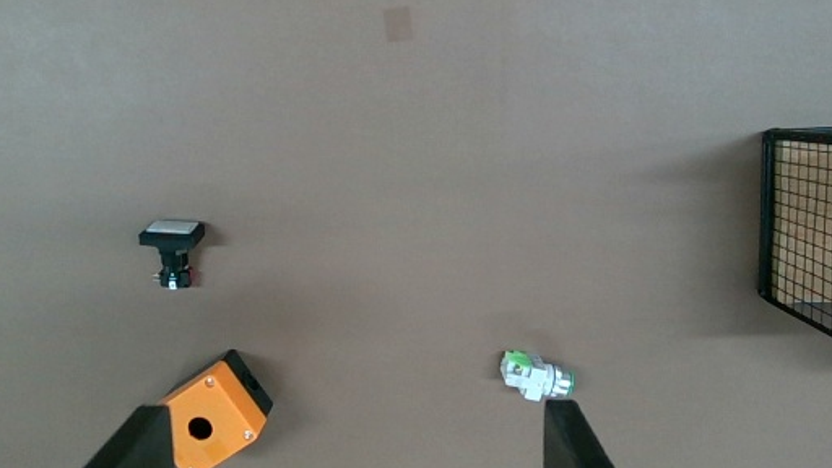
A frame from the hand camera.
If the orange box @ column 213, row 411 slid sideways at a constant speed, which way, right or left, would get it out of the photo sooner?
Left.

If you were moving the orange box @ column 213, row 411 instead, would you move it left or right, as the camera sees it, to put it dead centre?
Right.

